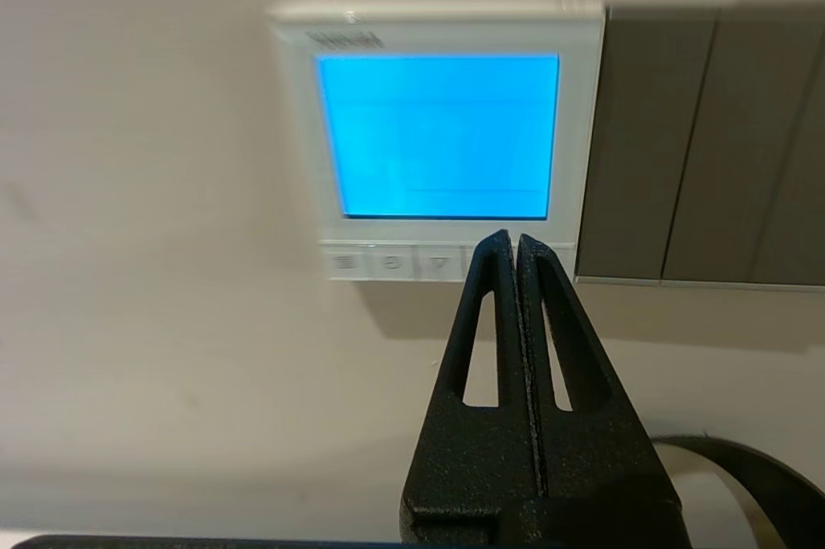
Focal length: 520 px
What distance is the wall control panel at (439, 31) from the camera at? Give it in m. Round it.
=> approx. 0.13 m
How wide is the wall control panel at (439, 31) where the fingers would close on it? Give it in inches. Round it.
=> approx. 3 in
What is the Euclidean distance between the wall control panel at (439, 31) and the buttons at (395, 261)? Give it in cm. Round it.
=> approx. 8 cm
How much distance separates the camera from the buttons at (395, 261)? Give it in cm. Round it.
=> approx. 18 cm
